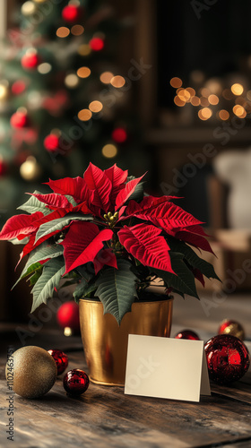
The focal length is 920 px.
real length of the red petal at x=146, y=245 ... 9 cm
the green leaf at x=117, y=289 grip opening ... 5 cm
the brass planter at x=116, y=336_width ... 13 cm
the red petal at x=146, y=245 width ... 5 cm
